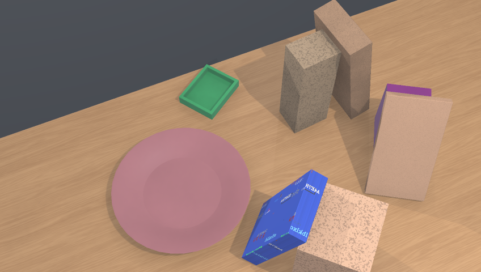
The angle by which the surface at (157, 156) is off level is 20°.
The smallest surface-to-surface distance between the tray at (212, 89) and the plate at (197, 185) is 39 millimeters.
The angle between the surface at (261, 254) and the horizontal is 90°.
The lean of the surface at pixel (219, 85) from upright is 90°.
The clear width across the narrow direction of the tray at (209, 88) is 61 millimeters.
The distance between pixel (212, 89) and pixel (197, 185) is 201 millimeters.
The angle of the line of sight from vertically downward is 31°.
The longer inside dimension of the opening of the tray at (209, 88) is 79 millimeters.
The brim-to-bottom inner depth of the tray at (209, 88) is 12 millimeters.
